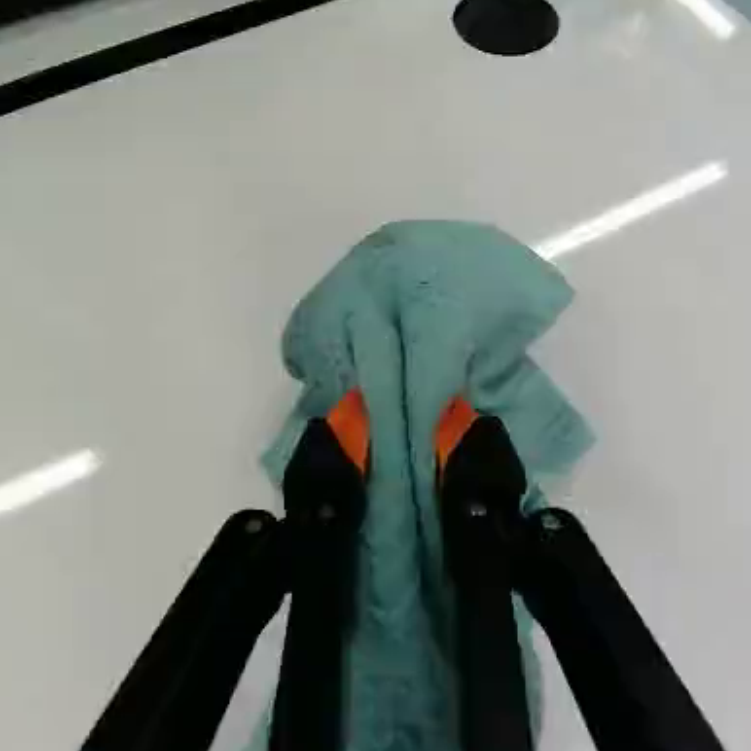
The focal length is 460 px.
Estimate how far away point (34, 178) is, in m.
0.330
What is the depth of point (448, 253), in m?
0.158
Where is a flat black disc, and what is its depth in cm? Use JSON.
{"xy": [508, 20], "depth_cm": 39.8}
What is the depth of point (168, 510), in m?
0.242
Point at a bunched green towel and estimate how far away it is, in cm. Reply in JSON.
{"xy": [436, 310], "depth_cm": 14.7}
